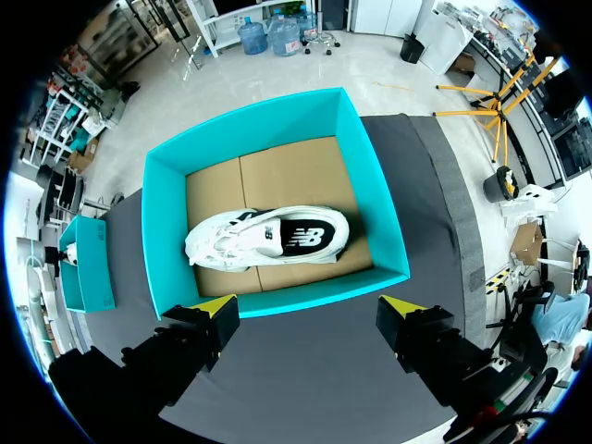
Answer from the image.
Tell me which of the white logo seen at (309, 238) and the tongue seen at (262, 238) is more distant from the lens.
white logo
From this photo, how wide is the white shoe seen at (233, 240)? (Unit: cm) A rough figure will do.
8
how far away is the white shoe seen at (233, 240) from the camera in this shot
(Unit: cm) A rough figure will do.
27
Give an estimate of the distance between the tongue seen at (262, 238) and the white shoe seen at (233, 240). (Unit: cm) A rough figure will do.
5
